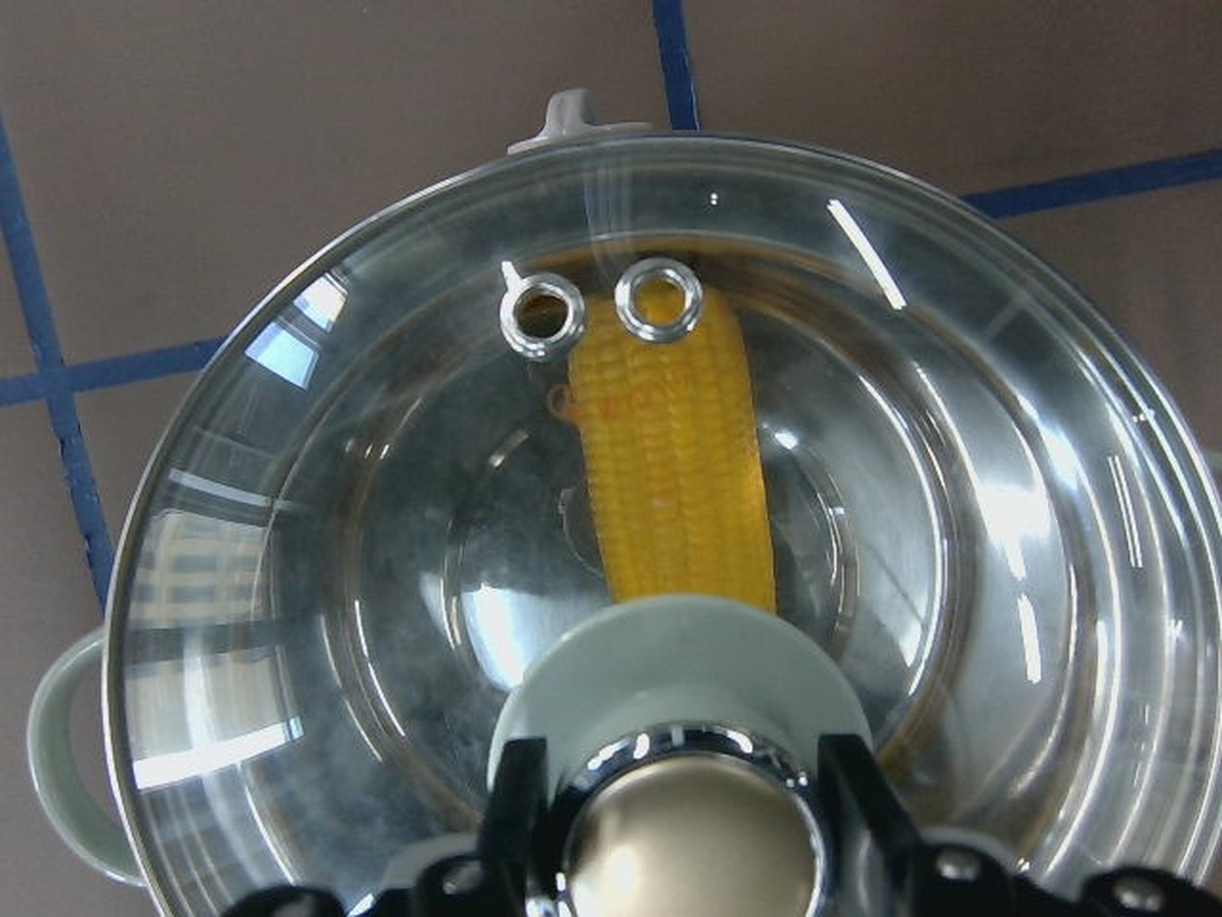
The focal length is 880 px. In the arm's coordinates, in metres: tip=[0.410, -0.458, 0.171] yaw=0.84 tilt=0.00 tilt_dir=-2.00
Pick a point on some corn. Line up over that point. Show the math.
Corn: at (663, 411)
Going straight down, the gripper lands at: (682, 784)
Error right in the picture ≈ 0.001 m
Error up in the picture ≈ 0.064 m
Picture right, in the arm's axes = (cos(yaw), sin(yaw)) = (cos(0.84), sin(0.84)) = (0.667, 0.745)
Picture up, in the arm's axes = (-sin(yaw), cos(yaw)) = (-0.745, 0.667)
Move = error right · picture right + error up · picture up = 0.001 · (0.667, 0.745) + 0.064 · (-0.745, 0.667) = (-0.047, 0.043) m
Goal = tip + move = (0.410, -0.458) + (-0.047, 0.043) = (0.363, -0.415) m
Distance to move = √((-0.047)² + 0.043²) = 0.064 m
Lined up to begin with (within 0.02 m)? 0.064 ≥ 0.02, so no
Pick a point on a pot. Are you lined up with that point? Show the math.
Pot: at (363, 533)
Going straight down, the gripper lands at: (682, 784)
Error right in the picture ≈ -0.080 m
Error up in the picture ≈ 0.033 m
Picture right, in the arm's axes = (cos(yaw), sin(yaw)) = (cos(0.84), sin(0.84)) = (0.667, 0.745)
Picture up, in the arm's axes = (-sin(yaw), cos(yaw)) = (-0.745, 0.667)
Move = error right · picture right + error up · picture up = -0.080 · (0.667, 0.745) + 0.033 · (-0.745, 0.667) = (-0.078, -0.038) m
Goal = tip + move = (0.410, -0.458) + (-0.078, -0.038) = (0.332, -0.496) m
Distance to move = √((-0.078)² + (-0.038)²) = 0.087 m
Lined up (within 0.02 m)? 0.087 ≥ 0.02, so no
